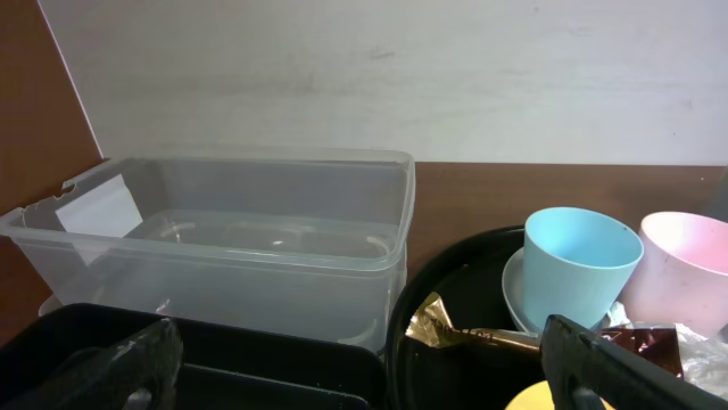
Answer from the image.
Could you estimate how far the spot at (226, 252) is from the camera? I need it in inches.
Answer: About 9.7 inches.
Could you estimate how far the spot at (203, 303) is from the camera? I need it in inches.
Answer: About 11.4 inches.
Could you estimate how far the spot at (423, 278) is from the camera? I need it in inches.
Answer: About 13.7 inches.
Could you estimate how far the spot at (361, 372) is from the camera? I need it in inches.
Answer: About 10.0 inches.
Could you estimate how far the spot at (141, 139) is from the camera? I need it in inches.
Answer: About 25.9 inches.
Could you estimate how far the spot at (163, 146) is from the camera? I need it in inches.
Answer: About 26.0 inches.
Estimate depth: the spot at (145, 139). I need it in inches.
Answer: About 25.8 inches.
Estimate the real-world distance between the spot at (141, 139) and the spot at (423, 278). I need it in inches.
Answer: About 22.9 inches.
